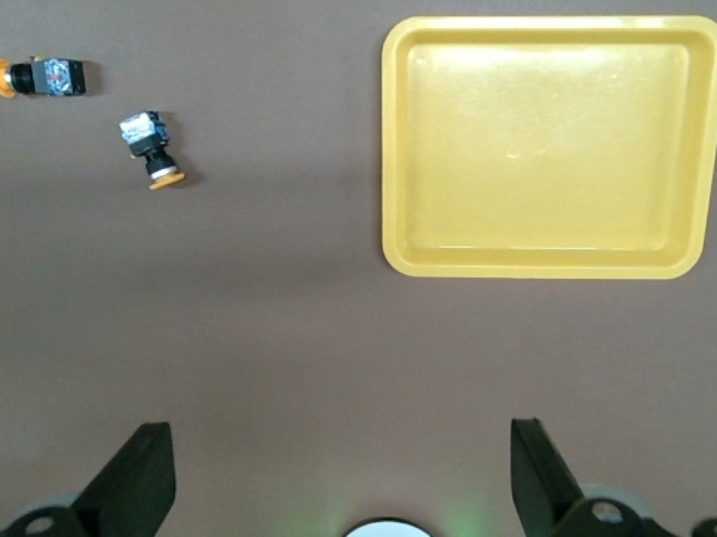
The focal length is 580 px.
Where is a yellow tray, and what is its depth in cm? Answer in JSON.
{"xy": [549, 141], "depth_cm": 59.8}
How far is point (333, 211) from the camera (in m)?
0.628
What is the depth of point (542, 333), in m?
0.649
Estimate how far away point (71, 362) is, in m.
0.691
